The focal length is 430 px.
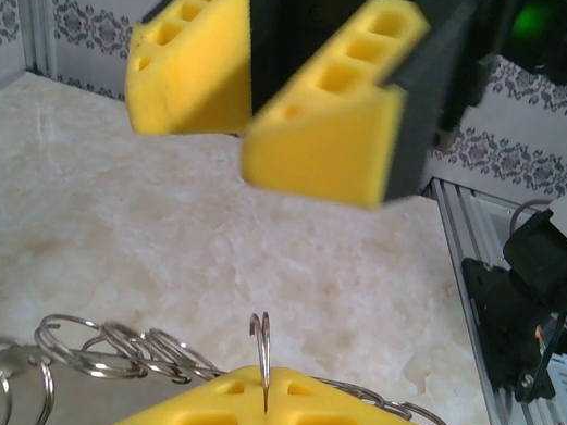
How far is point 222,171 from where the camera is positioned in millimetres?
621

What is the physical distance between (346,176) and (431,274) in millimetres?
502

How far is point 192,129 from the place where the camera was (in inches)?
5.87

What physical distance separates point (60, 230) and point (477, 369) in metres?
0.478

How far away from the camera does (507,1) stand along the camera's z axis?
0.446 ft

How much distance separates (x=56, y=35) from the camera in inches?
28.67

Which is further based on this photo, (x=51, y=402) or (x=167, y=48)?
(x=51, y=402)

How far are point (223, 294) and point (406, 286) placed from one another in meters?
0.235

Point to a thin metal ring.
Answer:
[263, 350]

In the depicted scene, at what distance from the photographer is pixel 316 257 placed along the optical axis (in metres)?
0.535

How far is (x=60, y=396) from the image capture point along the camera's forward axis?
0.322 meters

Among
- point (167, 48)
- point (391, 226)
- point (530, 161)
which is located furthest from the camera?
point (530, 161)

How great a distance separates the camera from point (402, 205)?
2.233 ft

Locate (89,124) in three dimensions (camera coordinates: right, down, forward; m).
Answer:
(-0.285, -0.130, 0.621)

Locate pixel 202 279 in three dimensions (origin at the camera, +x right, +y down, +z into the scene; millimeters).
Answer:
(-87, 73, 456)

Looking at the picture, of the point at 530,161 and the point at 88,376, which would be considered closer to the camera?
the point at 88,376

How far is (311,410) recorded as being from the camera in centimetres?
7.0

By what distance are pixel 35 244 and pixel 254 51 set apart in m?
0.375
